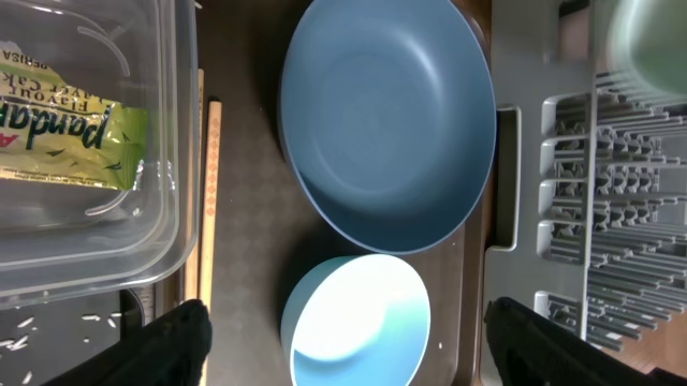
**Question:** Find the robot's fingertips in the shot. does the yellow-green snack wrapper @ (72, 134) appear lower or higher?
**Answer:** Higher.

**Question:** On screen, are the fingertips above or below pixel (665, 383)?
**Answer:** Above.

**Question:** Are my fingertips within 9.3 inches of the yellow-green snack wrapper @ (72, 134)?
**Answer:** Yes.

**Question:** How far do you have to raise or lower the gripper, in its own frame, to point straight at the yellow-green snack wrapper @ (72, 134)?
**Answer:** Up 1.0 inches.

